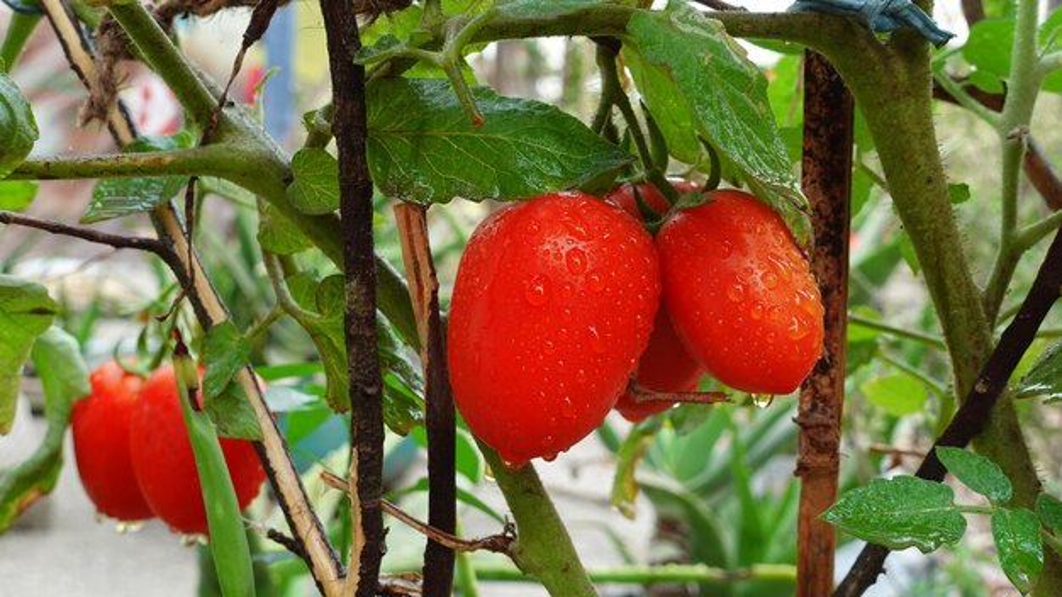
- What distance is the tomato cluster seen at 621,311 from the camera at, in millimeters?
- about 442mm
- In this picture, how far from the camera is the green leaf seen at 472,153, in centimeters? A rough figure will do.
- about 46cm
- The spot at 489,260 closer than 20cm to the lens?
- nope
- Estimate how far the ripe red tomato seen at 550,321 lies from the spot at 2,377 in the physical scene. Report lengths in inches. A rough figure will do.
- about 9in
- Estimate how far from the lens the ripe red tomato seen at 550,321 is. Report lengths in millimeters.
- about 437mm
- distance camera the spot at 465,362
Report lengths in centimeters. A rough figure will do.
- about 44cm
